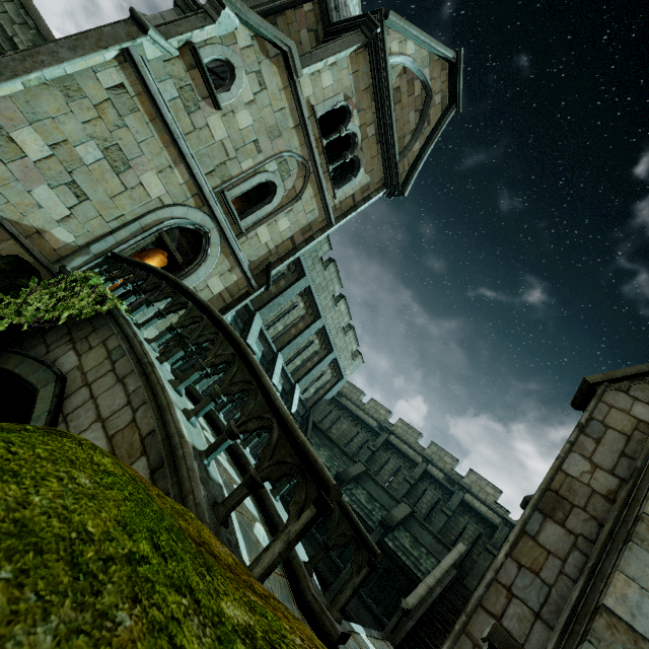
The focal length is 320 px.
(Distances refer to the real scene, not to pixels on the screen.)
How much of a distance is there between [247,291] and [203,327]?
7154 mm

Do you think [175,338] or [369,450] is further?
[369,450]

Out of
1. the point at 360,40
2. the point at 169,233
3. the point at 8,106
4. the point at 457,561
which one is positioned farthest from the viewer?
the point at 457,561

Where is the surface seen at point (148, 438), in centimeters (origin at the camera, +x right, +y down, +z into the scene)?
(-212, 137, 390)

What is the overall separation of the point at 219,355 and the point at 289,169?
9400 mm

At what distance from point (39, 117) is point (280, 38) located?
22.3 feet

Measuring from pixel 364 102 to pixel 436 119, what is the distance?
4789 millimetres

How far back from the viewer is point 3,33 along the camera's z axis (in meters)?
13.3

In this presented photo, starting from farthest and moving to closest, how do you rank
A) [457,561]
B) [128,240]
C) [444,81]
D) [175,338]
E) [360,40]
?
[457,561] → [444,81] → [360,40] → [175,338] → [128,240]

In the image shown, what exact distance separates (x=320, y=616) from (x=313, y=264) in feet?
49.0

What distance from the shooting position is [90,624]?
55 cm

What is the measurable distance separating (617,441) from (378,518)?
52.6 feet

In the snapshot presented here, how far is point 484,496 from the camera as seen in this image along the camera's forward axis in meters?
20.9

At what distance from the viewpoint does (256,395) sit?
13.6ft

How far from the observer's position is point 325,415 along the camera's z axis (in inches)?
1113

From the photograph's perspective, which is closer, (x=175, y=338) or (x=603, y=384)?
(x=603, y=384)

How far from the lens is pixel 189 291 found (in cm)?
619

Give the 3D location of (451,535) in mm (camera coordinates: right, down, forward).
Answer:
(7893, 13113, 20125)

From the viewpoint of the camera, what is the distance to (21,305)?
652cm

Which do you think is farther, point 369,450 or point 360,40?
point 369,450

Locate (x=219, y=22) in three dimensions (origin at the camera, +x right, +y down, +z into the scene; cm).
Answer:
(-277, -797, 857)

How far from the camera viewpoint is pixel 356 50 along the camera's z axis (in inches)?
462

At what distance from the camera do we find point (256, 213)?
11.7 meters
